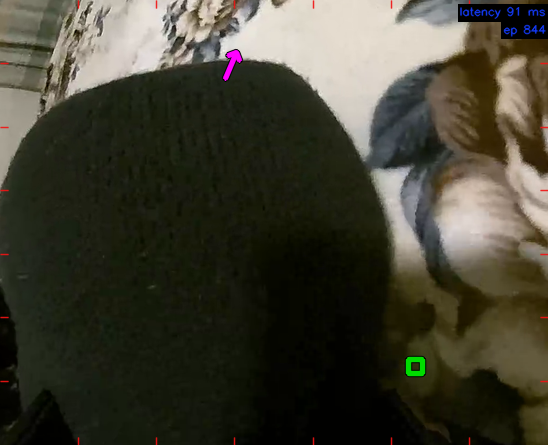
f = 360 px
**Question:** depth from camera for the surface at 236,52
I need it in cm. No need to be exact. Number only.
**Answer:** 23

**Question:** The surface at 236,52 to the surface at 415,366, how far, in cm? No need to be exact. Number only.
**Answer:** 22

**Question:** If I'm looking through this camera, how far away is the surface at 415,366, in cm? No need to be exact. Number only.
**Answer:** 13

